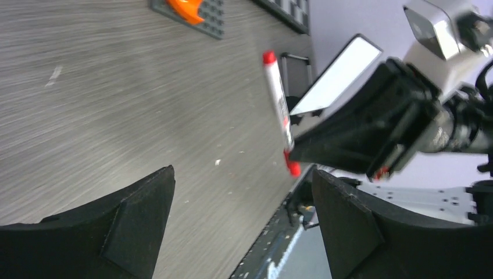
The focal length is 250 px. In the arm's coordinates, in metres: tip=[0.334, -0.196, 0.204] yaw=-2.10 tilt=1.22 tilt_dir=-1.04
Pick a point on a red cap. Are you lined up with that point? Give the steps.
Red cap: pixel (293, 165)
Where the gripper would land, going straight down: (99, 167)
Error right in the image: about 0.122 m
Error up in the image: about 0.002 m
Image right, in the arm's axes = (cos(yaw), sin(yaw)) = (cos(-2.10), sin(-2.10)) = (-0.505, -0.863)
Image up, in the arm's axes = (-sin(yaw), cos(yaw)) = (0.863, -0.505)
Move = error right * image right + error up * image up = 0.122 * (-0.505, -0.863) + 0.002 * (0.863, -0.505) = (-0.060, -0.106) m
New position = tip + move = (0.334, -0.196) + (-0.060, -0.106) = (0.274, -0.302) m
Length of the move = sqrt((-0.060)^2 + (-0.106)^2) = 0.122 m
Lined up (within 0.02 m)? 0.122 >= 0.02, so no
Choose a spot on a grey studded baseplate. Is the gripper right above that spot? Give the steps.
Grey studded baseplate: pixel (211, 11)
Where the gripper would land, going straight down: (99, 167)
Error right in the image: about 0.146 m
Error up in the image: about 0.240 m
Image right, in the arm's axes = (cos(yaw), sin(yaw)) = (cos(-2.10), sin(-2.10)) = (-0.505, -0.863)
Image up, in the arm's axes = (-sin(yaw), cos(yaw)) = (0.863, -0.505)
Move = error right * image right + error up * image up = 0.146 * (-0.505, -0.863) + 0.240 * (0.863, -0.505) = (0.133, -0.247) m
New position = tip + move = (0.334, -0.196) + (0.133, -0.247) = (0.467, -0.443) m
Length of the move = sqrt(0.133^2 + (-0.247)^2) = 0.281 m
Lined up (within 0.02 m)? 0.281 >= 0.02, so no
